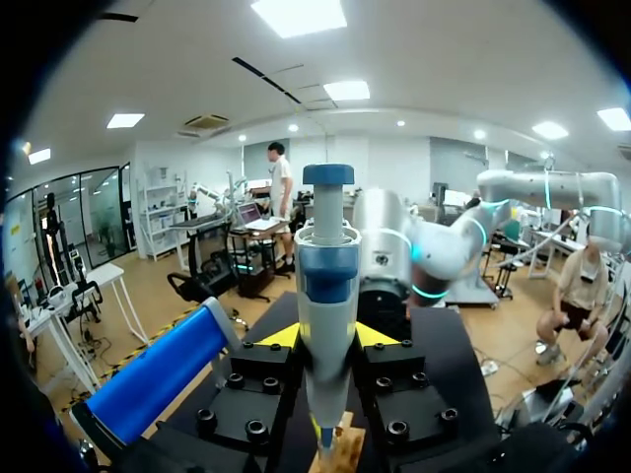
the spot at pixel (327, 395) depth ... 10 centimetres
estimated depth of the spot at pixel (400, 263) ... 27 centimetres
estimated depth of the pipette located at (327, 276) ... 8 centimetres
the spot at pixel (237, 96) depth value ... 230 centimetres
